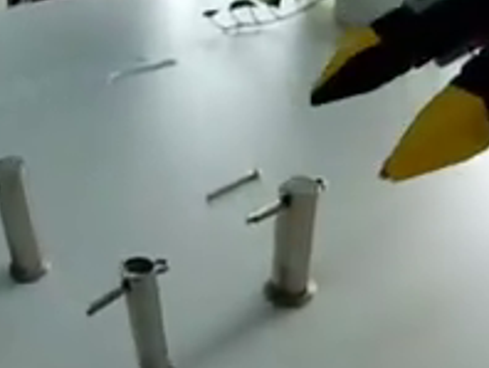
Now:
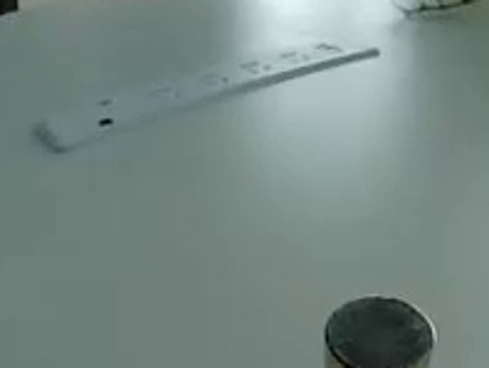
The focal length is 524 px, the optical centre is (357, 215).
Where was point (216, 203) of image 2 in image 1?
[22, 154]
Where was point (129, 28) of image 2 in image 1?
[11, 45]
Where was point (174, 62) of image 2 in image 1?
[31, 72]
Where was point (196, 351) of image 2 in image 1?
out of view
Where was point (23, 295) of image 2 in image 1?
out of view
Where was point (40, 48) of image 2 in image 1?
out of view
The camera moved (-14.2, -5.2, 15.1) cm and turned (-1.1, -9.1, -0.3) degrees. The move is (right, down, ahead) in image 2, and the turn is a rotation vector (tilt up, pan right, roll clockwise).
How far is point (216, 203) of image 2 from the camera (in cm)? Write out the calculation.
Same point in image 1: (22, 154)
Lens distortion: too large to triangulate
Depth ≈ 23.9 cm
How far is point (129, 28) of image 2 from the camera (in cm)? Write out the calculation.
Same point in image 1: (11, 45)
Lens distortion: too large to triangulate
Depth ≈ 51.5 cm
